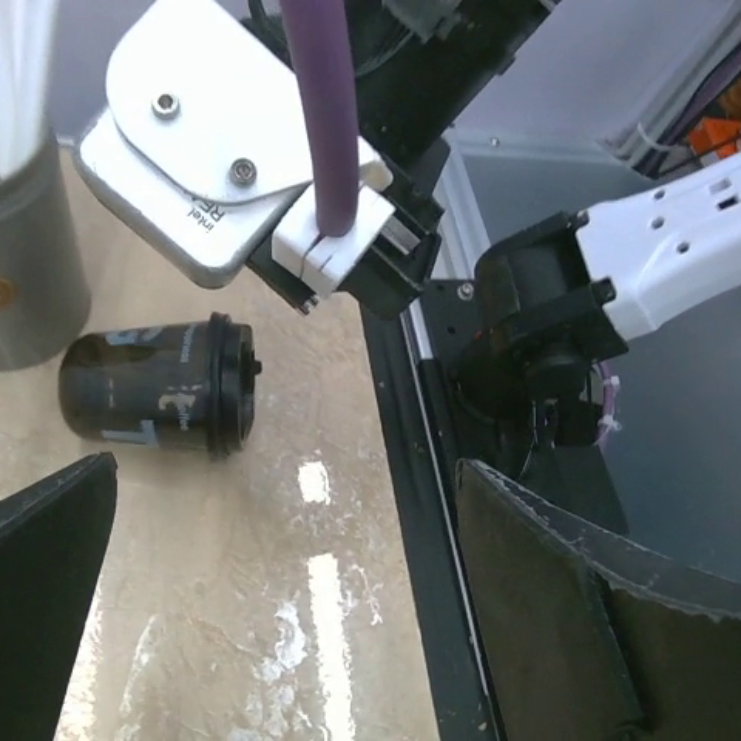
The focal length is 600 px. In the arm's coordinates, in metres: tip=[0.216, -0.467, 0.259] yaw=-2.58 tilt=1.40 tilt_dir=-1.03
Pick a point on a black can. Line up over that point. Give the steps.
Black can: at (172, 386)
Going straight down, the gripper lands at: (242, 629)
Error right in the image ≈ -0.050 m
Error up in the image ≈ 0.113 m
Image right, in the arm's axes = (cos(yaw), sin(yaw)) = (cos(-2.58), sin(-2.58)) = (-0.846, -0.533)
Image up, in the arm's axes = (-sin(yaw), cos(yaw)) = (0.533, -0.846)
Move = error right × image right + error up × image up = -0.050 × (-0.846, -0.533) + 0.113 × (0.533, -0.846) = (0.103, -0.069) m
New position = tip + move = (0.216, -0.467) + (0.103, -0.069) = (0.319, -0.536) m
Distance to move = √(0.103² + (-0.069)²) = 0.124 m
Lined up already (within 0.02 m)? 0.124 ≥ 0.02, so no
